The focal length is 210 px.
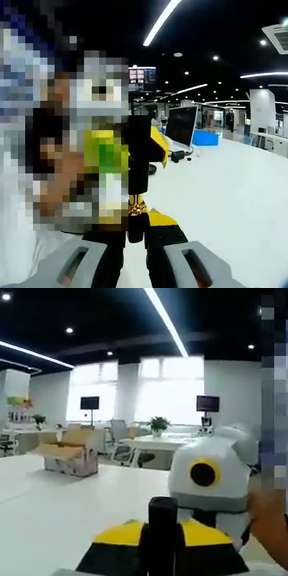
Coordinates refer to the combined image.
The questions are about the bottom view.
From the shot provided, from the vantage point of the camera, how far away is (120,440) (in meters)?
2.610

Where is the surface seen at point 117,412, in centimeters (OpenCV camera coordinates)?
(-65.2, -47.2, 514.0)

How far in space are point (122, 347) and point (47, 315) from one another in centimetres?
202.9

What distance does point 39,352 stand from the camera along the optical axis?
4404 mm

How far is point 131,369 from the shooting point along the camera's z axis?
16.878 feet

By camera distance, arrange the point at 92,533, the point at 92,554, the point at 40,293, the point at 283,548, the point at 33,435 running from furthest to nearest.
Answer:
the point at 33,435 > the point at 40,293 > the point at 92,533 > the point at 283,548 > the point at 92,554

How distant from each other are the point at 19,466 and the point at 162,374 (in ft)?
14.447

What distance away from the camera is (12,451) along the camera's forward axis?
13.030 ft

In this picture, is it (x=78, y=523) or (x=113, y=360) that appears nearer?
(x=78, y=523)

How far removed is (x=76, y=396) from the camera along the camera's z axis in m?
5.382

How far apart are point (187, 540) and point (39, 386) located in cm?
675.2

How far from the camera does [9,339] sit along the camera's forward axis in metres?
3.650

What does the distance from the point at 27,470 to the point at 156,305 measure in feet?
8.545

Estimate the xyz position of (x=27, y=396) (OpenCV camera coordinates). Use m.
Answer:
(-2.834, -0.826, 4.404)

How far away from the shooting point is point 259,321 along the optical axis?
2966mm

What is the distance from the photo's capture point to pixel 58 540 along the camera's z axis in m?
0.355

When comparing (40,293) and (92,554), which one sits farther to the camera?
(40,293)
